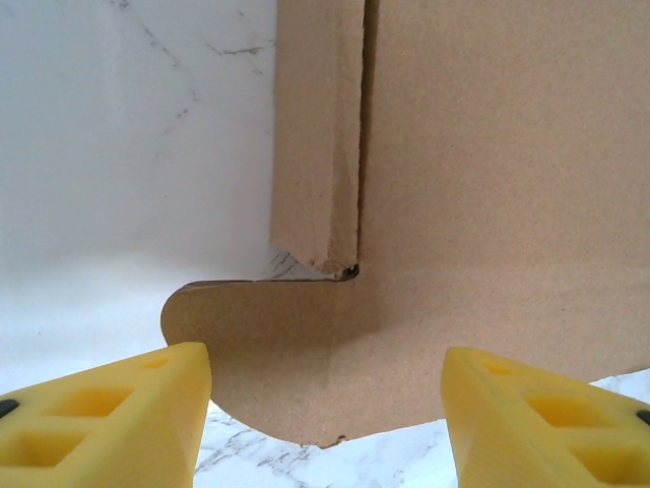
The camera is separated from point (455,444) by 8.8 centimetres.
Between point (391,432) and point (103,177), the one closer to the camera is point (103,177).
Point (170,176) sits 12.2 centimetres from the camera.
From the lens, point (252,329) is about 10.9 centimetres away.
